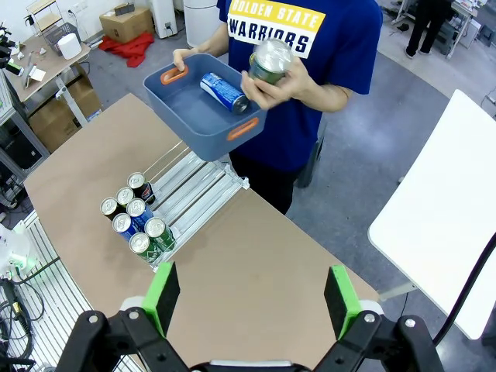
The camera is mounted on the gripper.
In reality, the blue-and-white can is 0.052 m wide.
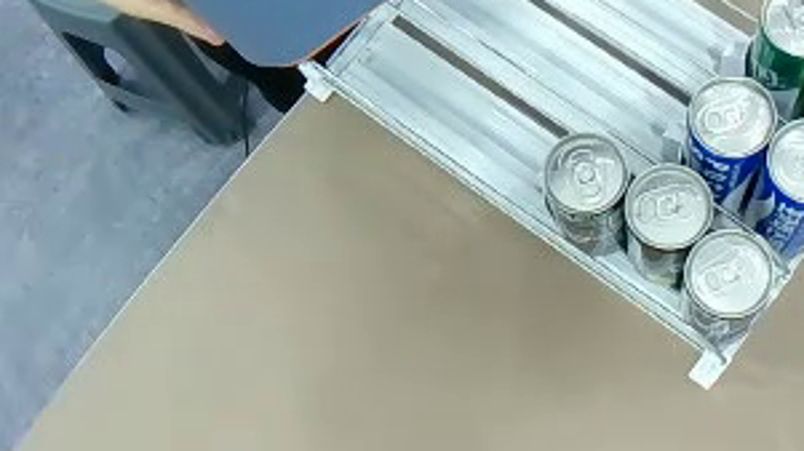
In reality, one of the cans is 0.049 m wide.
